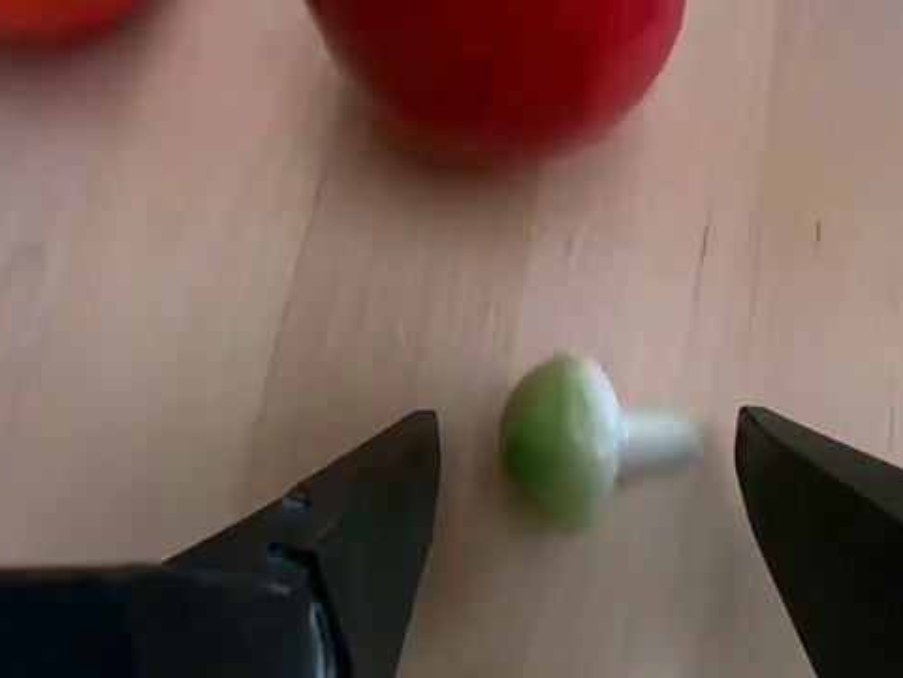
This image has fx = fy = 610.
- remaining fingertip advance to the red apple near (495, 66)? Roughly is fine.
- 11 millimeters
- From the fingertips, how would one move along the gripper's axes to arrive at the small pale-green mushroom near (570, 443)? Roughly is fine.
- Left: 2 millimeters, up: 0 millimeters and forward: 0 millimeters
- left/right + up/down from the gripper's centerline to the red apple near (495, 66)
A: left: 15 millimeters and down: 62 millimeters
B: left: 15 millimeters and up: 62 millimeters
- B
